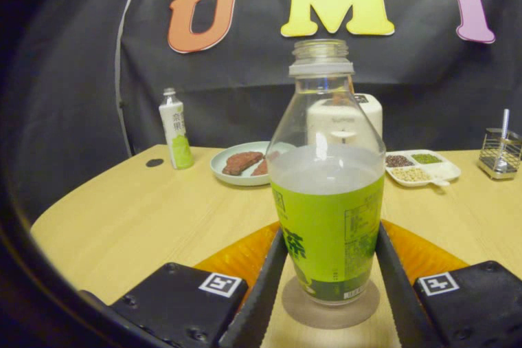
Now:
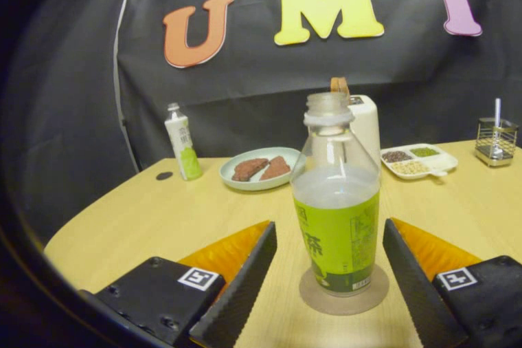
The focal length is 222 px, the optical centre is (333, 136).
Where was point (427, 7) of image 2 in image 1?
[441, 10]
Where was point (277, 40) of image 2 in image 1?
[284, 31]
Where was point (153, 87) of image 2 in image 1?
[153, 71]
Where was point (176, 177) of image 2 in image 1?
[166, 165]
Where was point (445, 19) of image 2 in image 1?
[458, 24]
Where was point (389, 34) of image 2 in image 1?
[400, 34]
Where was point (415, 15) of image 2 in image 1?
[427, 17]
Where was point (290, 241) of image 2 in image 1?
hidden
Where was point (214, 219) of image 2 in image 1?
[199, 213]
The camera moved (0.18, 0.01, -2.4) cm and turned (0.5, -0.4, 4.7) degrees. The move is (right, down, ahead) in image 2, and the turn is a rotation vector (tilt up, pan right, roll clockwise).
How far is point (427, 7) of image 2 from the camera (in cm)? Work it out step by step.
Same point in image 1: (441, 10)
Lens distortion: too large to triangulate
Depth by eye ≈ 55.0 cm
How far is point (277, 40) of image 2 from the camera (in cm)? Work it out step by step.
Same point in image 1: (284, 31)
Lens distortion: too large to triangulate
Depth by eye ≈ 61.0 cm
